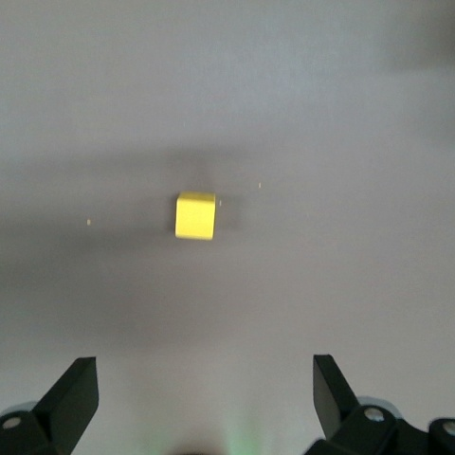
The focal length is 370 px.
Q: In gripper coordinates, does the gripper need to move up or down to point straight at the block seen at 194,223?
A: Up
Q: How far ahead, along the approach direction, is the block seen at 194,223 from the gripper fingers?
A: ~320 mm
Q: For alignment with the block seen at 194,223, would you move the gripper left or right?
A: Left
